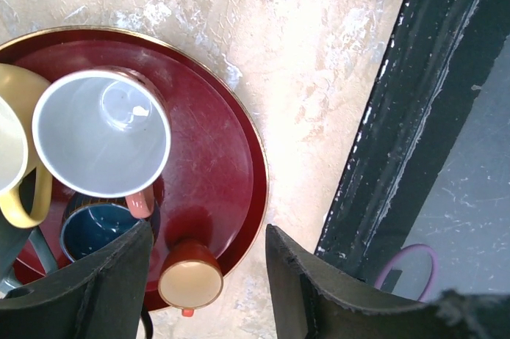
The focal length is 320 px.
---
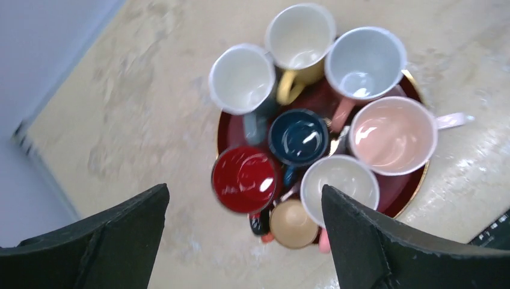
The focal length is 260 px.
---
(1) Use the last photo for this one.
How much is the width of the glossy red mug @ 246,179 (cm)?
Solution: 8.7 centimeters.
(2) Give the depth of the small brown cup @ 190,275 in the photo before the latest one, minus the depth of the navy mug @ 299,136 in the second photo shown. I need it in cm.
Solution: -6.0 centimeters.
